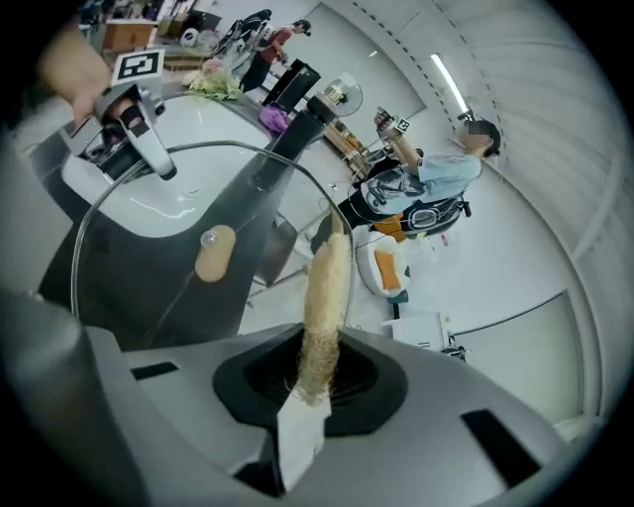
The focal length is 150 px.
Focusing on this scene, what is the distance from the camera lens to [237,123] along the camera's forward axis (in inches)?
12.64

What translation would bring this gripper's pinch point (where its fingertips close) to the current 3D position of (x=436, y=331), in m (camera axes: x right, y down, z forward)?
(1.312, 0.813, 1.163)

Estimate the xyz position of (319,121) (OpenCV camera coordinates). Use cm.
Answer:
(0.3, -19.4, 17.8)

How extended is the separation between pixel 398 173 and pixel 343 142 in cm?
342.8

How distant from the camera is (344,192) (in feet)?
9.061

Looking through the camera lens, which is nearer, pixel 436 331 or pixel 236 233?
pixel 236 233

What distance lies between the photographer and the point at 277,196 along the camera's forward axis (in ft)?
0.925

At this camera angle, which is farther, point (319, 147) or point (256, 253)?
point (319, 147)

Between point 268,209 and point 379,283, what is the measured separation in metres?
1.852

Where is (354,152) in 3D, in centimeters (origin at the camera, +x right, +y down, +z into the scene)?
(95.8, -262.7, 341.1)

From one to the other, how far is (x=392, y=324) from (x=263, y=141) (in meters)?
2.163

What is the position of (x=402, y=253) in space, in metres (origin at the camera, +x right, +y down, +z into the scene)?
(1.348, 0.008, 2.175)

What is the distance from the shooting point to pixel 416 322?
1.494 meters

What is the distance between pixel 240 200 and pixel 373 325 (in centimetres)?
195.0

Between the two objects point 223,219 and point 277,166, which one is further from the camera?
point 277,166

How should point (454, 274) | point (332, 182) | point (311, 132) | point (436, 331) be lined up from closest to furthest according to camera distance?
point (311, 132)
point (436, 331)
point (454, 274)
point (332, 182)

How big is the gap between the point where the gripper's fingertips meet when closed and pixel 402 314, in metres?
2.584

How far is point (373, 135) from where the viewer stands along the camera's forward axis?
3290 mm

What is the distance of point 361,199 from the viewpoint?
2.809 ft

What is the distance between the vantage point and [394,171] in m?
0.736

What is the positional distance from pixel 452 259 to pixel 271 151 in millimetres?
2689

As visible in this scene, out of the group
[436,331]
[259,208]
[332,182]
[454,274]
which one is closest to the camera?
[259,208]

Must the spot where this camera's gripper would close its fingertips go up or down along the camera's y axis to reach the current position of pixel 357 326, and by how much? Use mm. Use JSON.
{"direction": "down", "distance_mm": 741}

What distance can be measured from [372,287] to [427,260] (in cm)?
116.0

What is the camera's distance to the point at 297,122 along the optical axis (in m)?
0.179

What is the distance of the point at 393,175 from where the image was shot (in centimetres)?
73.5

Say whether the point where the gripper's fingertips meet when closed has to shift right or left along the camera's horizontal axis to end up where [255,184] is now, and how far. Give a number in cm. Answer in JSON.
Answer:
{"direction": "left", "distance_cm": 11.0}
